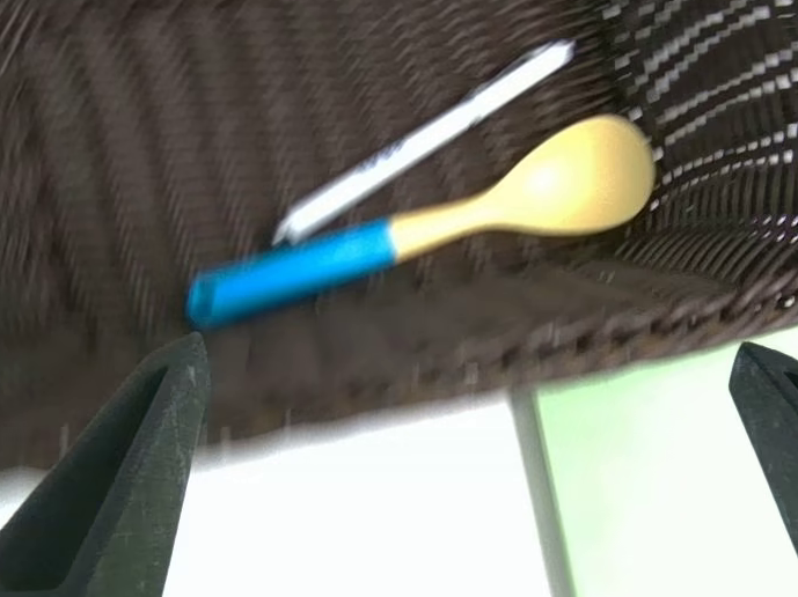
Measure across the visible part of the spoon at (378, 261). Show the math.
Physical size ≈ 17.9 cm
Endpoints: (217, 327), (651, 152)
Apparent size = √((651 - 217)² + (327 - 152)²) = 468 px
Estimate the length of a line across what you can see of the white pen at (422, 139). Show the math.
Physical size ≈ 14.4 cm
Endpoints: (272, 239), (570, 41)
Apparent size = √((570 - 272)² + (239 - 41)²) = 358 px
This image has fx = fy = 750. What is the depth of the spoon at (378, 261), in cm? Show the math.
Depth = focal length · physical size / apparent size = 750 · 17.9 / 468 = 28.7 cm
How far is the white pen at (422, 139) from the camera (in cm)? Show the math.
Depth = focal length · physical size / apparent size = 750 · 14.4 / 358 = 30.2 cm
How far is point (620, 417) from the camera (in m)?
0.310
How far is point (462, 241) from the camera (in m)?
0.291
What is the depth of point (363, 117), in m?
0.291
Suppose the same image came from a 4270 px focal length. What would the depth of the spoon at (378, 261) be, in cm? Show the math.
Depth = focal length · physical size / apparent size = 4270 · 17.9 / 468 = 163.3 cm
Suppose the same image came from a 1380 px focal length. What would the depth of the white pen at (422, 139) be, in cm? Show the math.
Depth = focal length · physical size / apparent size = 1380 · 14.4 / 358 = 55.5 cm
